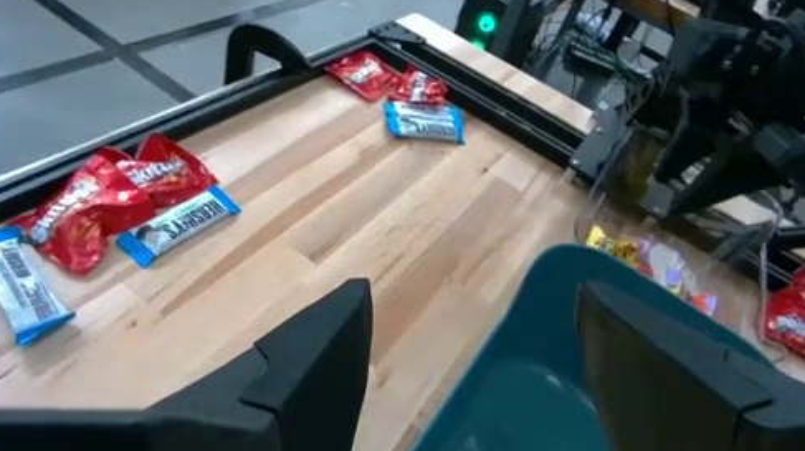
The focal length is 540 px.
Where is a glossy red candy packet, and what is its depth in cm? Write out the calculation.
Position in the image: (100, 207)
Edges: (42, 254), (127, 179)
Apparent span = √((127 - 42)² + (254 - 179)²) = 113 px
Actual span ≈ 7.8 cm
Depth = focal length × actual span / apparent span = 540 × 7.8 / 113 = 37.3 cm
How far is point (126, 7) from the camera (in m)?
2.289
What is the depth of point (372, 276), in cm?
45.3
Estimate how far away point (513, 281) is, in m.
0.499
